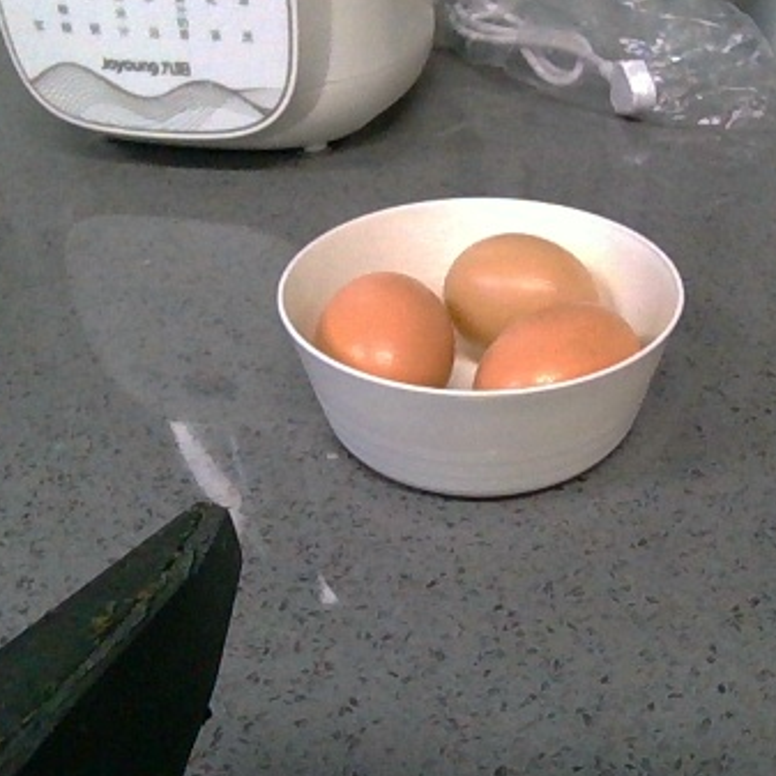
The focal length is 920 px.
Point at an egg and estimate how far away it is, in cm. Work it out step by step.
Location: (383, 325)
Opposite edges: (323, 308), (455, 341)
Size in the image = √((455 - 323)² + (341 - 308)²) = 136 px
Actual size ≈ 4.0 cm
Distance = focal length · actual size / size in the image = 920 · 4.0 / 136 = 27.1 cm
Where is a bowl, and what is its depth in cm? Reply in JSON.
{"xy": [454, 440], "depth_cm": 23.6}
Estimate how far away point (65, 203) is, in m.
0.432
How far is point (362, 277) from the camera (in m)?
0.286
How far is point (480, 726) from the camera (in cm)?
19.8
